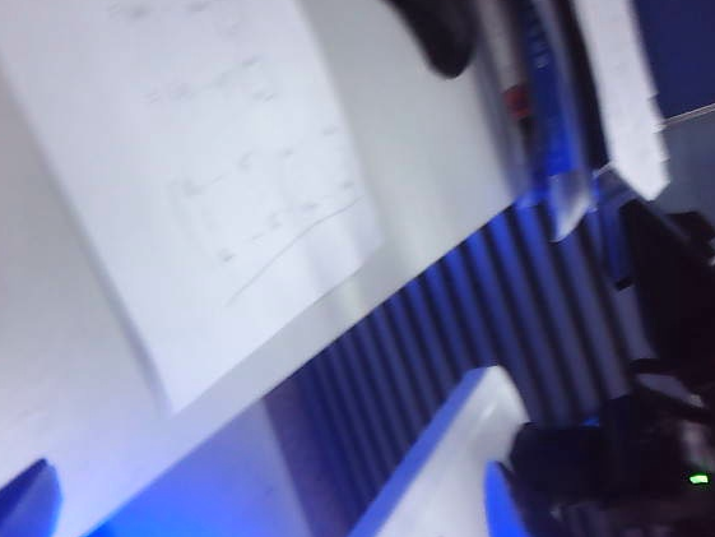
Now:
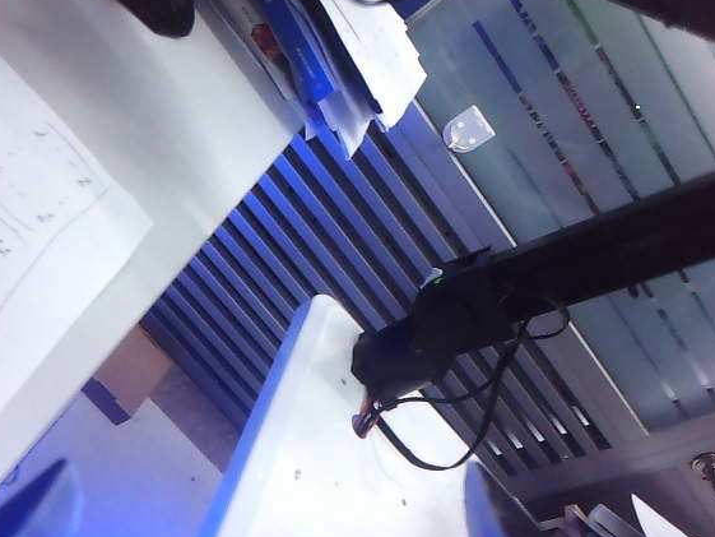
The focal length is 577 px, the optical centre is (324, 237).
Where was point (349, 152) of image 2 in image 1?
[560, 234]
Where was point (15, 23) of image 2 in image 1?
[333, 28]
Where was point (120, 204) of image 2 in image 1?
[365, 215]
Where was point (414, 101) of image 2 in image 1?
hidden
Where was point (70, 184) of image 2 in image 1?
[338, 183]
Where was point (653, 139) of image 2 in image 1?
out of view
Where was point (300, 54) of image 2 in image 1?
[550, 124]
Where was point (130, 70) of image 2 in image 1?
[402, 96]
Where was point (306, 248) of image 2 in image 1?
[462, 310]
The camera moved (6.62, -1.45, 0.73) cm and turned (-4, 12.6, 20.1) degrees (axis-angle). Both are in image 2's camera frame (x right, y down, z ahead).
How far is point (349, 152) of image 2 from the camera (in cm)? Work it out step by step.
Same point in image 1: (560, 234)
Lens distortion: small
With the camera's turn undone = (560, 234) rotated by (4, -12.6, -20.1) degrees = (404, 140)
Parallax in x = 404 - 349 = 55 px
Pixels from centre = 404 - 324 = 80 px
Depth = (focal length × move right - pixels from centre × move ahead) / parallax = (577 × 6.62 - 80 × 0.73) / 55 = (3819.74 - 58.4) / 55 = 3761.34 / 55 = 68.4 cm
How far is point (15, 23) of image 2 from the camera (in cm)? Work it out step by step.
Same point in image 1: (333, 28)
Lens distortion: small
With the camera's turn undone = (333, 28) rotated by (4, -12.6, -20.1) degrees = (120, 7)
Parallax in x = 120 - 15 = 105 px
Pixels from centre = 120 - 324 = -204 px
Depth = (focal length × move right - pixels from centre × move ahead) / parallax = (577 × 6.62 - (-204) × 0.73) / 105 = (3819.74 - (-148.92)) / 105 = 3968.66 / 105 = 37.8 cm
